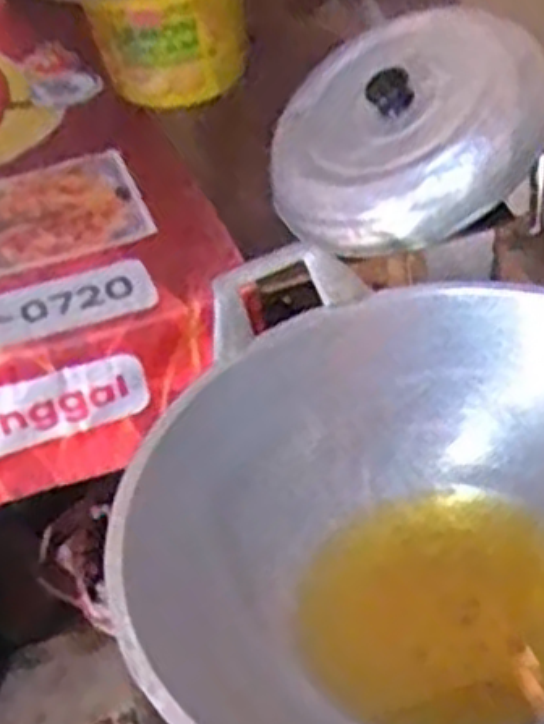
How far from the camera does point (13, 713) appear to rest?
53.32 inches

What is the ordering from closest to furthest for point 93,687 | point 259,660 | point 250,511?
point 259,660
point 250,511
point 93,687

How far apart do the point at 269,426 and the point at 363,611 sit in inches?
6.07

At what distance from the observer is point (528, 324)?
0.774 metres

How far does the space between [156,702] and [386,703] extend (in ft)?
0.604

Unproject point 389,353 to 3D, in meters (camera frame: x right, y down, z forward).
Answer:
(0.093, -0.006, 0.838)

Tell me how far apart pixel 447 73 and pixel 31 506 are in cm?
88.8

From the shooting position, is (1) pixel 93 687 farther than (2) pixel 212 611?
Yes

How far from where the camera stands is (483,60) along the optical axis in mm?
880

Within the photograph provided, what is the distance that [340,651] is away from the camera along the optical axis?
719 mm

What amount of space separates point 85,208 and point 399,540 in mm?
455

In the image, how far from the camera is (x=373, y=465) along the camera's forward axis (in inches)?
31.79

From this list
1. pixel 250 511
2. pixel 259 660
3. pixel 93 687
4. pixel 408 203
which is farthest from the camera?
pixel 93 687

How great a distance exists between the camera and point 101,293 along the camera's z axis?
0.928 metres

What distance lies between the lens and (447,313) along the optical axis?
83.7cm

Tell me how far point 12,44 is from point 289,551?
32.11 inches

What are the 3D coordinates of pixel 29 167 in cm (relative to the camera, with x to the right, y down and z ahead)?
(-24.4, -19.5, 114.0)

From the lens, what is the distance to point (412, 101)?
2.979 feet

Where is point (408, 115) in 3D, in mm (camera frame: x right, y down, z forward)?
(115, -203, 905)

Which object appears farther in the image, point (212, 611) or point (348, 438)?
point (348, 438)

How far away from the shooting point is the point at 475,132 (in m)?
0.854

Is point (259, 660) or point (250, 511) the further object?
point (250, 511)
